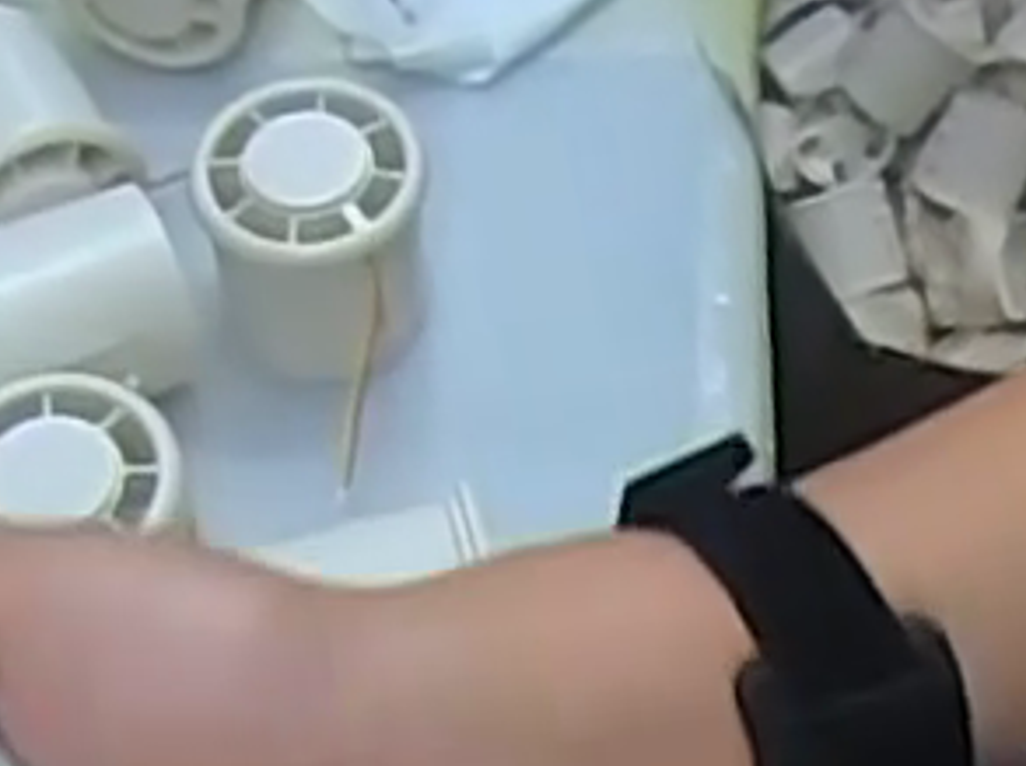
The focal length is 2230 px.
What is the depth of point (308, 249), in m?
0.523
